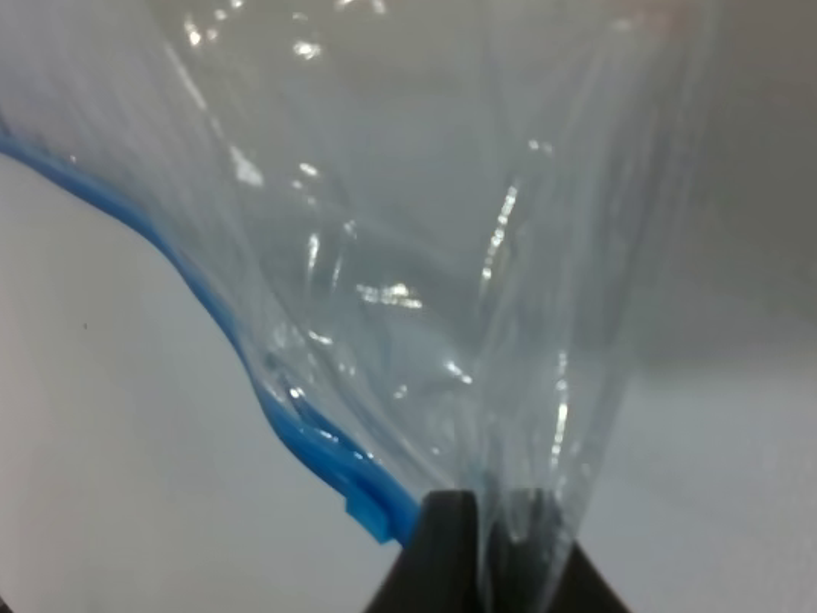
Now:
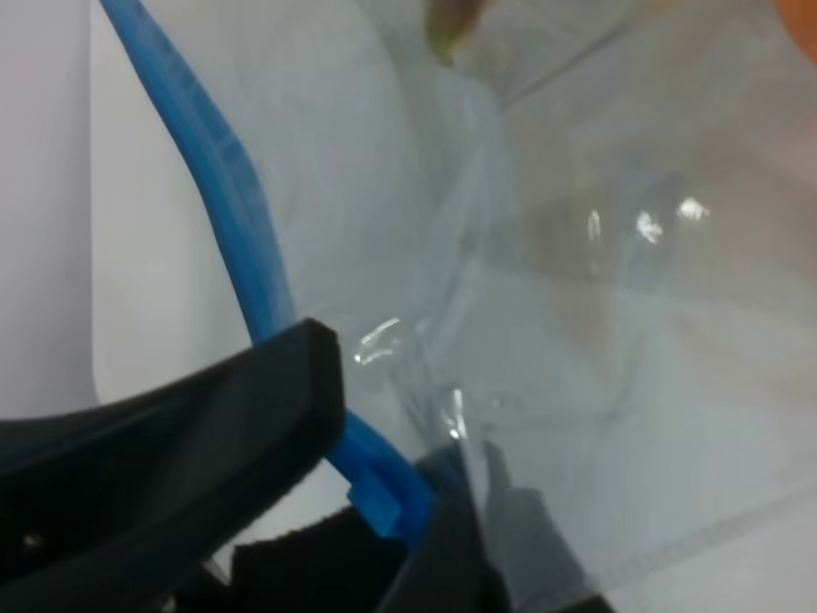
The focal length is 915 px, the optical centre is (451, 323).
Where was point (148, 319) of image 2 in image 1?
out of view
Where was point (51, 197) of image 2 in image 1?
out of view
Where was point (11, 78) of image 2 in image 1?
out of view
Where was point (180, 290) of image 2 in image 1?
out of view
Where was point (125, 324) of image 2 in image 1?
out of view
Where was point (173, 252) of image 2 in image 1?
out of view
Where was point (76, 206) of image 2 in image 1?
out of view
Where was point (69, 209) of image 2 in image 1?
out of view
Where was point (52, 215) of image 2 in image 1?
out of view
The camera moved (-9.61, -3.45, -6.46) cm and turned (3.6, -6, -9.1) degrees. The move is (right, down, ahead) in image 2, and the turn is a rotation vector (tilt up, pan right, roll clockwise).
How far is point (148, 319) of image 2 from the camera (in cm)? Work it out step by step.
In image 1: out of view, so can't triangulate
Depth ≈ 57.5 cm
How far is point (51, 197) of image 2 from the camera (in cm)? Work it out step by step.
In image 1: out of view, so can't triangulate
Depth ≈ 59.8 cm
